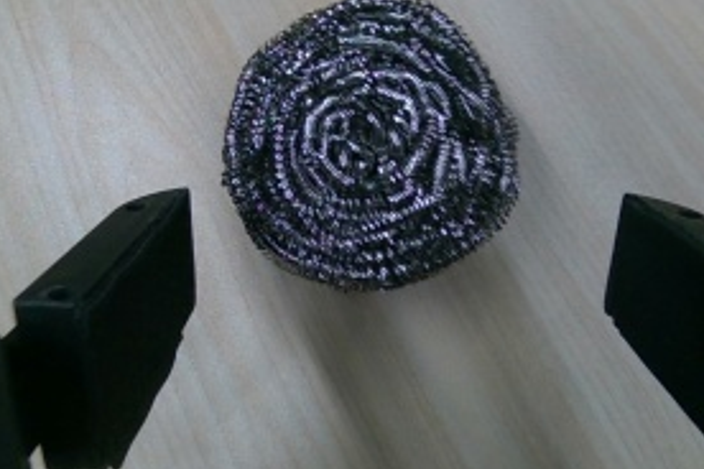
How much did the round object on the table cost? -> Can't tell from the photo.
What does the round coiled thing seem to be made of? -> Thin, curly metal strands.
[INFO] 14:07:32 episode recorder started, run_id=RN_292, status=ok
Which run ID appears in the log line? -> The run ID in the log line is RN_292.
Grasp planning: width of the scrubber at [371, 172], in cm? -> 5.5 centimeters
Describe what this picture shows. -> A round, shiny metal scouring pad sits on a pale wood-grain surface, with two black gripper fingers on either side of the view.
